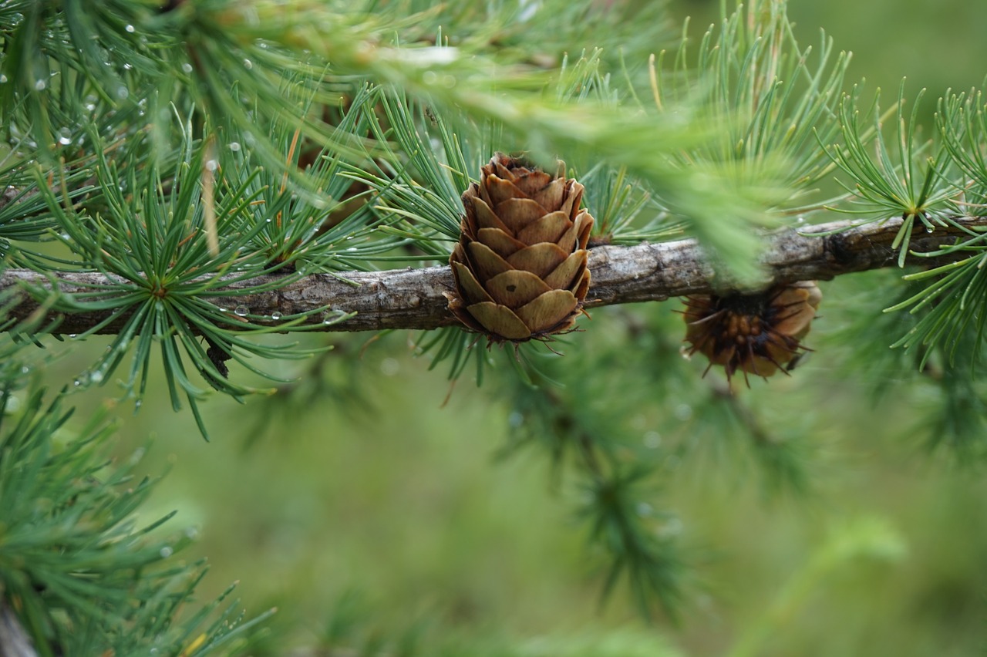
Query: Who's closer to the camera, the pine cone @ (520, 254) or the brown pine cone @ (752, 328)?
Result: The pine cone.
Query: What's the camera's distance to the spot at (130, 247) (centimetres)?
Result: Approximately 17.0 cm.
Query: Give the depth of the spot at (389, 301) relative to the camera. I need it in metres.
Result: It's 0.180 m away.
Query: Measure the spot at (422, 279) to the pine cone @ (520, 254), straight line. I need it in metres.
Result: My estimate is 0.020 m.
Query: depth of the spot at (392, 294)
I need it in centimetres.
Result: About 18.1 cm.
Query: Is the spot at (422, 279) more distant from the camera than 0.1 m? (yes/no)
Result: Yes
